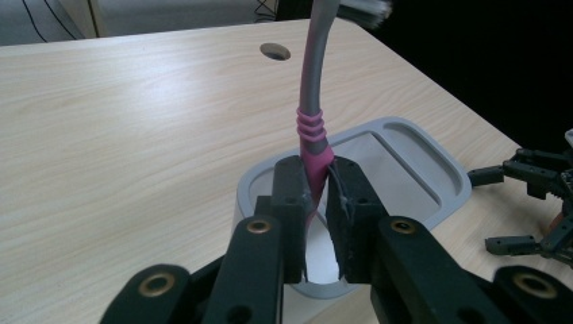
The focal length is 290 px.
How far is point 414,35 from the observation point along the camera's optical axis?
30.27 inches

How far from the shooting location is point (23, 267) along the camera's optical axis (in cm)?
19.7

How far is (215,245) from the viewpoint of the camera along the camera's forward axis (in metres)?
0.238

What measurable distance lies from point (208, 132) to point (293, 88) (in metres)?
0.145

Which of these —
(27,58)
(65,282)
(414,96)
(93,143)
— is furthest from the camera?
(414,96)

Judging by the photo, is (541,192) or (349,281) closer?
(349,281)

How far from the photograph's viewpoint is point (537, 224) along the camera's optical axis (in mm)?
346

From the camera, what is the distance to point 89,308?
0.629 feet

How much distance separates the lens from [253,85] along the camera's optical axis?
38.2 centimetres

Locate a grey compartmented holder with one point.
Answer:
(434, 158)

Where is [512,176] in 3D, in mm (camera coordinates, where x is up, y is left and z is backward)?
(-16, -259, -333)

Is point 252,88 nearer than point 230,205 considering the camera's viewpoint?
No

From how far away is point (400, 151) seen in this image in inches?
7.57

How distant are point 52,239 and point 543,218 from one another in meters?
0.508

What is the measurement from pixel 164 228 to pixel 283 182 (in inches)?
7.23

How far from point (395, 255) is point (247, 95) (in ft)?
1.082

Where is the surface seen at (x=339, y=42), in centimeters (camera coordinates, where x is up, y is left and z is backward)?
(21.3, -9.4, -52.0)

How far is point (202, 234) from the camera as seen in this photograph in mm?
241
